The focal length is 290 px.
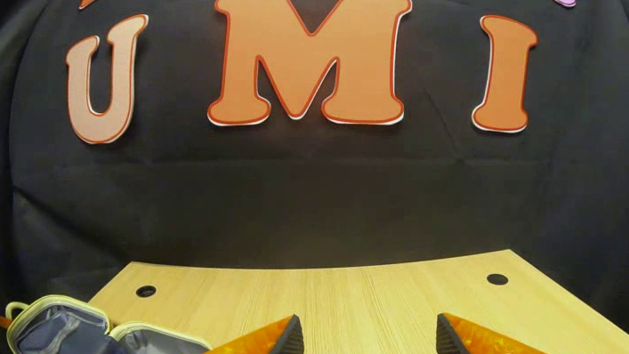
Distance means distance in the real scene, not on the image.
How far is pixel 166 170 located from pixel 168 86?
7.47 inches

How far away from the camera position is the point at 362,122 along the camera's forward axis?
50.7 cm

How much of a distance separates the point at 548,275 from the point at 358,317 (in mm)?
647

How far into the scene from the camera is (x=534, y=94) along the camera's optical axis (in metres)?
0.478

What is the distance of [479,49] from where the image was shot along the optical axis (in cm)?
45.0

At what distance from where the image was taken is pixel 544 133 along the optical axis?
1.673ft

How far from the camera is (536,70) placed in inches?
18.01

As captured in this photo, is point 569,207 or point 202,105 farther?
point 569,207

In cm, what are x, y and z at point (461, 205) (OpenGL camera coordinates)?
(32.6, -6.9, -57.5)

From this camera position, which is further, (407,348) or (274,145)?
(274,145)

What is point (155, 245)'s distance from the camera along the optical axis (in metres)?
0.608

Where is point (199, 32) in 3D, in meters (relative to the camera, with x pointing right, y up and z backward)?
(-0.226, 0.304, -0.440)

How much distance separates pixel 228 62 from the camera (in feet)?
1.516

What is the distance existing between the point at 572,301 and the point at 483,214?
1.085 ft

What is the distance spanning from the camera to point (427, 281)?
549 mm

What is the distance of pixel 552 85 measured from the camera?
1.533ft

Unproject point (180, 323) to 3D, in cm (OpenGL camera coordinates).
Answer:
(-27.8, -31.0, -44.6)

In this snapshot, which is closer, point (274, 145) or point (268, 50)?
point (268, 50)

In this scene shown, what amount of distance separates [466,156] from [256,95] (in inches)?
17.20

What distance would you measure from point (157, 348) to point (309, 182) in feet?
1.464

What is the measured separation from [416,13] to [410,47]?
0.083 meters
